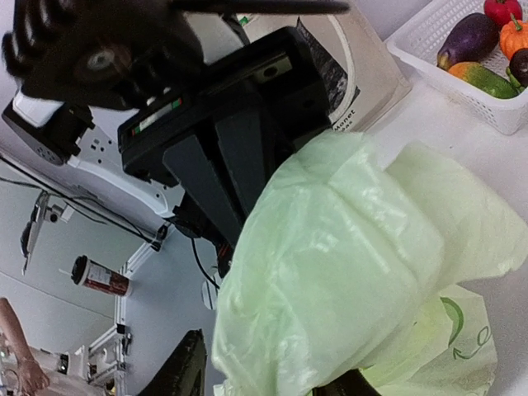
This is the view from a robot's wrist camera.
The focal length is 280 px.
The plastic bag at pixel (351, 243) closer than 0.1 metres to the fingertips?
yep
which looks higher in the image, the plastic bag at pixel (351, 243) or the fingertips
the plastic bag at pixel (351, 243)
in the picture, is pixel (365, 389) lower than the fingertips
yep
